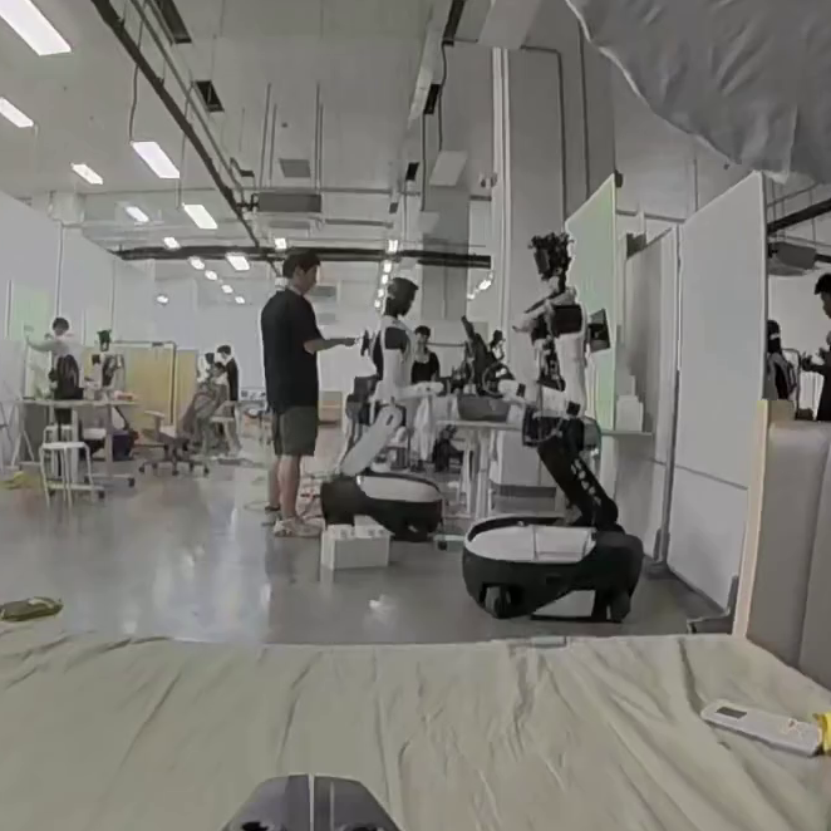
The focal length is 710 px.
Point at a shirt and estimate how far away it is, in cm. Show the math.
Position in the image: (285, 323)
Edges: (287, 287), (296, 406)
Size in the image = sqrt((296 - 287)^2 + (406 - 287)^2) = 119 px
Real size: about 73.9 cm
Depth = focal length * real size / size in the image = 710 * 73.9 / 119 = 440.9 cm
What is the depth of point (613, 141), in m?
5.64
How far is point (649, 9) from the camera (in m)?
0.91
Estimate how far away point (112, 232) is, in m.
7.39
